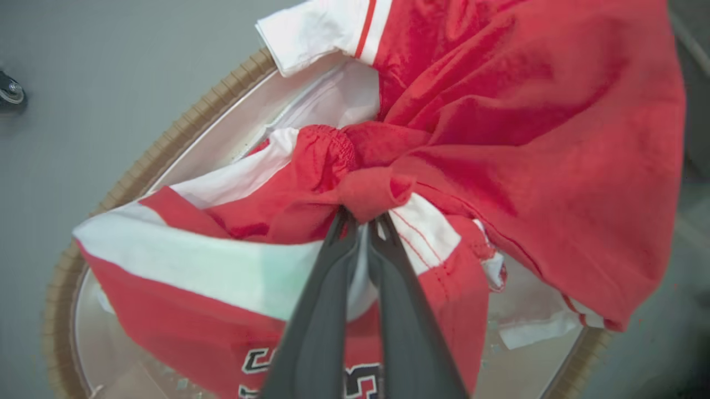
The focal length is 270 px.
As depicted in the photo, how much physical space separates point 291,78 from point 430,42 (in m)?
0.088

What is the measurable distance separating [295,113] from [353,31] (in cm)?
6.3

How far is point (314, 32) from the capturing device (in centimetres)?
15.0

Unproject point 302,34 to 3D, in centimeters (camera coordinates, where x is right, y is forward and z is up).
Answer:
(-3.1, 14.8, 8.5)

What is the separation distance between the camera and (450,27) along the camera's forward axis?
158 millimetres

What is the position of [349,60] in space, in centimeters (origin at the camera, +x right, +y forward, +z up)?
(-0.6, 17.6, 8.4)

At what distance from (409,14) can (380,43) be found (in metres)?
0.024

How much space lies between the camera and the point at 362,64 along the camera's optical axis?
7.07 inches

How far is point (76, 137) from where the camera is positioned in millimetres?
190

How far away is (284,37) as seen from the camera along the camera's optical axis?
0.476ft

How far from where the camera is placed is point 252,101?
154 mm

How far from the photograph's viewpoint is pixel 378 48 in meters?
0.162

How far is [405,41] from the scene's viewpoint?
0.163 m

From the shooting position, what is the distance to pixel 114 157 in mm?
188

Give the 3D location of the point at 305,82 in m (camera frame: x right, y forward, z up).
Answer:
(-0.034, 0.172, 0.068)

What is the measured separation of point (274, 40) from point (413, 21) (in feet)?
0.270
